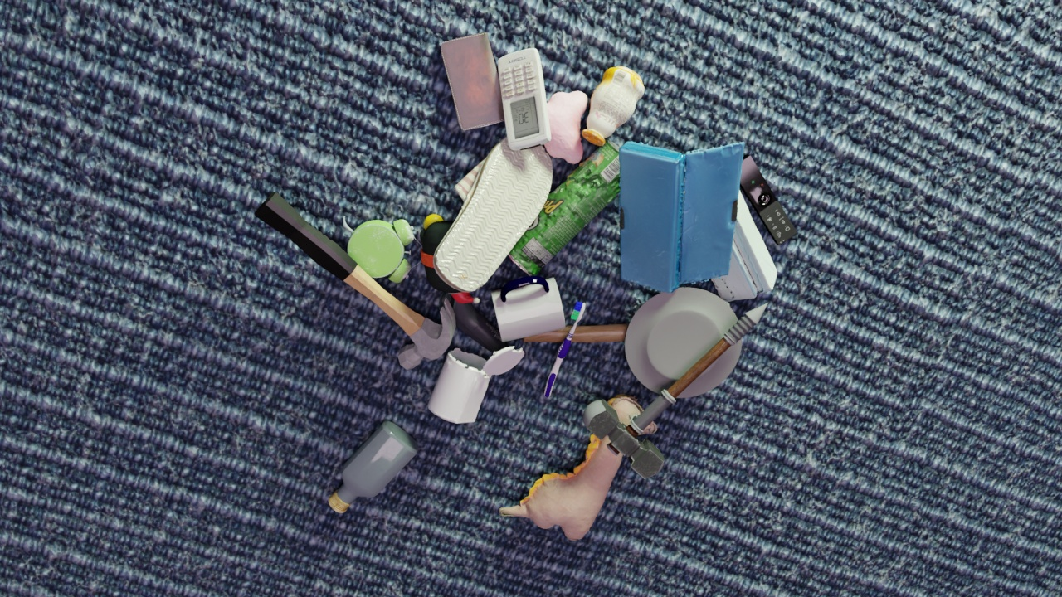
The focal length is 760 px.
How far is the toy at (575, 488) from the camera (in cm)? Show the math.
Edges: (509, 517), (631, 396)
Real size: about 27.6 cm
Apparent size = sqrt((631 - 509)^2 + (517 - 396)^2) = 172 px
Depth = focal length * real size / apparent size = 760 * 27.6 / 172 = 122.0 cm
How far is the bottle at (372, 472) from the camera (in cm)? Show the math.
Edges: (406, 431), (334, 510)
Real size: about 16.9 cm
Apparent size = sqrt((406 - 334)^2 + (510 - 431)^2) = 107 px
Depth = focal length * real size / apparent size = 760 * 16.9 / 107 = 120.0 cm
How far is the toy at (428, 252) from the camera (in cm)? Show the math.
Edges: (431, 214), (457, 302)
Real size: about 13.3 cm
Apparent size = sqrt((457 - 431)^2 + (302 - 214)^2) = 92 px
Depth = focal length * real size / apparent size = 760 * 13.3 / 92 = 109.9 cm
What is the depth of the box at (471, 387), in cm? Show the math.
Edges: (513, 346), (454, 423)
Real size: about 14.7 cm
Apparent size = sqrt((513 - 454)^2 + (423 - 346)^2) = 97 px
Depth = focal length * real size / apparent size = 760 * 14.7 / 97 = 115.2 cm
